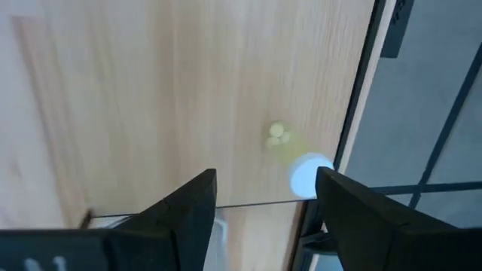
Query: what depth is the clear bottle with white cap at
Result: approx. 7.8 inches
